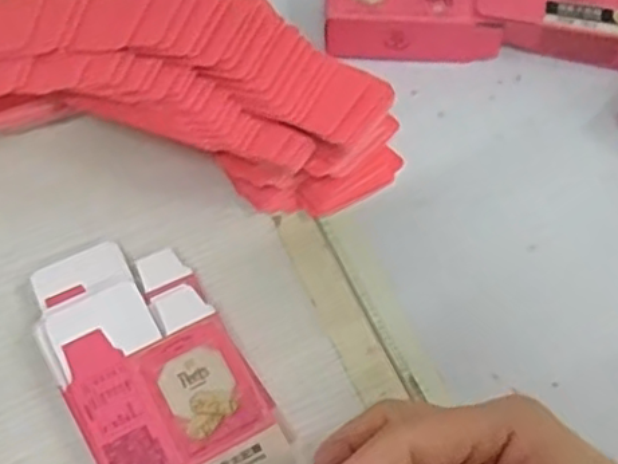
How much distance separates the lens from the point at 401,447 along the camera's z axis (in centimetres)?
23.8

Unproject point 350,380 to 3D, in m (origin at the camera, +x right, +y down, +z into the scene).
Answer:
(0.022, 0.078, 0.406)

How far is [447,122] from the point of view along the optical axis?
1.578 ft

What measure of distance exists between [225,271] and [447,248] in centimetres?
12.6

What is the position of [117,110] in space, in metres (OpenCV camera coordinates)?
(-0.100, -0.063, 0.430)

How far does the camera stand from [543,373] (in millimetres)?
398

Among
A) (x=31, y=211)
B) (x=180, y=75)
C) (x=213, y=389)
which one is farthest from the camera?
(x=31, y=211)

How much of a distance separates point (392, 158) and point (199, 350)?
0.162 m

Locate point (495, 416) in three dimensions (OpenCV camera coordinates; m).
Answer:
(0.059, 0.058, 0.240)

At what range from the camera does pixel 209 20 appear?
0.435 metres

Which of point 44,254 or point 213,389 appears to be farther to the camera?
point 44,254

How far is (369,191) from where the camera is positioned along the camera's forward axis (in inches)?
17.73

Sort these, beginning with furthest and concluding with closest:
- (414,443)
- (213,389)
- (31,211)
1. (31,211)
2. (213,389)
3. (414,443)

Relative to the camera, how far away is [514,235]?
0.447m

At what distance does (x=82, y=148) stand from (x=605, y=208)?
0.311 m

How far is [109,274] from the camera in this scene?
1.414ft

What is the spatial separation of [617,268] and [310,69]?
203 millimetres

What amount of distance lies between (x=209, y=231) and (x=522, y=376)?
19.3 cm

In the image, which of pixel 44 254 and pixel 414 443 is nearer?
pixel 414 443

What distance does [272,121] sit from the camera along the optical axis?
16.64 inches

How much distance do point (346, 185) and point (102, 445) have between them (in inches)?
7.39

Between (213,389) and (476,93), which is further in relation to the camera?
(476,93)

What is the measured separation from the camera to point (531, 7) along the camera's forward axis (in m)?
0.483
